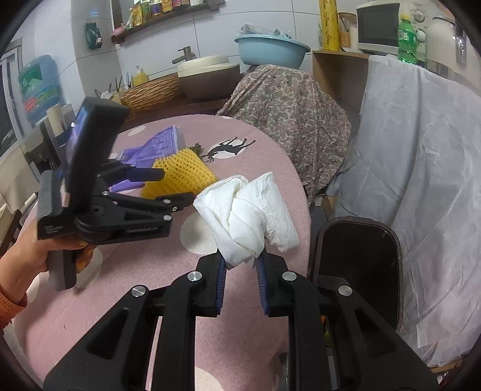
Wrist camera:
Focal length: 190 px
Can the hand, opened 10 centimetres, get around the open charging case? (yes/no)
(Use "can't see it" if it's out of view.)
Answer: can't see it
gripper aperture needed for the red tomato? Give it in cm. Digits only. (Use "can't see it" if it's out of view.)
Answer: can't see it
